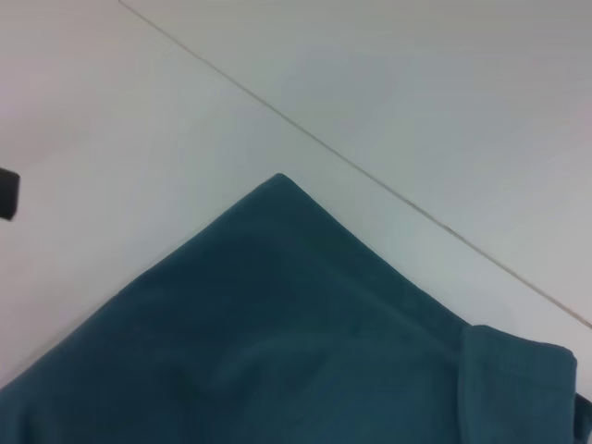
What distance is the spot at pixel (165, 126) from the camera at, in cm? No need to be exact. 44 cm.
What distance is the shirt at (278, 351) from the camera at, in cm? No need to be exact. 32 cm.
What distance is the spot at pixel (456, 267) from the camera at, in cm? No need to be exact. 38 cm.
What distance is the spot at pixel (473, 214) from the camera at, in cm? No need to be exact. 41 cm.
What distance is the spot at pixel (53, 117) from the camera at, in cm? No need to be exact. 43 cm.
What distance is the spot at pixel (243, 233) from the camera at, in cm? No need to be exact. 38 cm.
